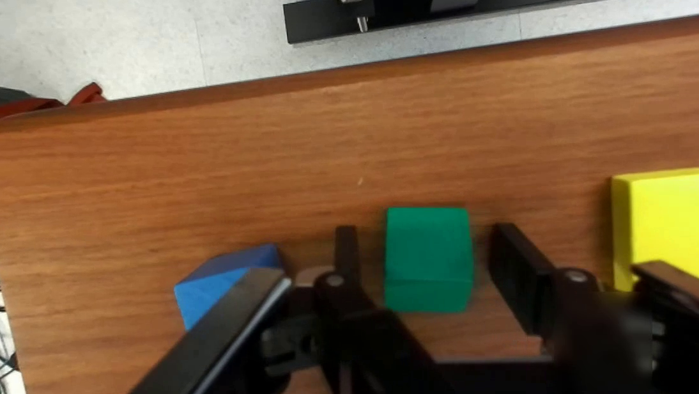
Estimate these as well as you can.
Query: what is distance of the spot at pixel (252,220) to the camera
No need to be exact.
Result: Roughly 7 inches
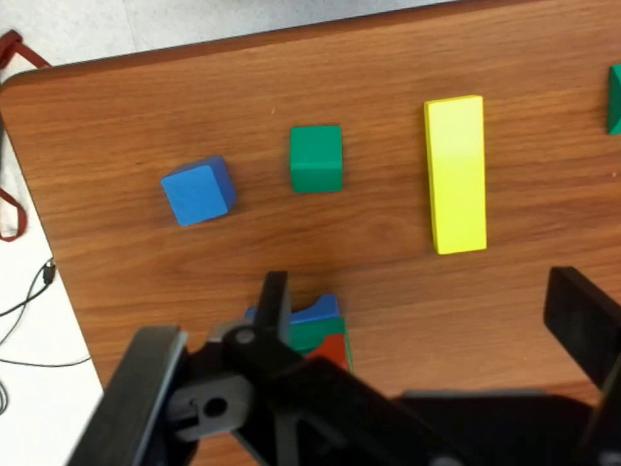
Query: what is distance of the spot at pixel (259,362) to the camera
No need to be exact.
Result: Roughly 4 inches
